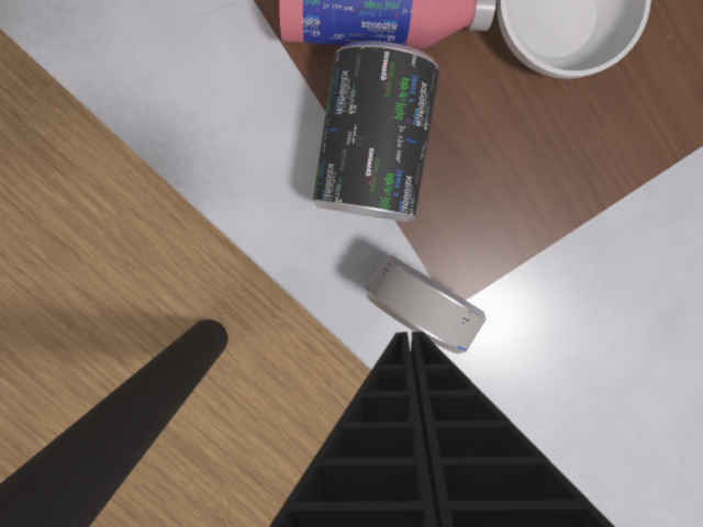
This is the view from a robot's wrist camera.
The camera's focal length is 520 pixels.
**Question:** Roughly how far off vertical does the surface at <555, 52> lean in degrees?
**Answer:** 87

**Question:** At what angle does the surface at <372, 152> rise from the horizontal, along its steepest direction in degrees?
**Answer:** 4

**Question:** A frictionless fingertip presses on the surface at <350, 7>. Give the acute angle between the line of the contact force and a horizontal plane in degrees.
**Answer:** 59

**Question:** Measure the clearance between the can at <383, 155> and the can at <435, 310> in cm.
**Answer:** 2.5

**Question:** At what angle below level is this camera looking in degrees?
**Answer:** 84

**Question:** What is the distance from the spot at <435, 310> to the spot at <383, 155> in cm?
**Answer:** 10.4

